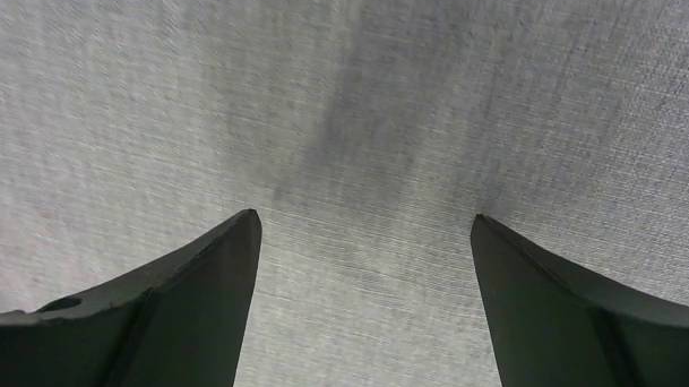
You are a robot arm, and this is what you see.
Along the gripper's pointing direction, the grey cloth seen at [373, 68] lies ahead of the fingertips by three centimetres.
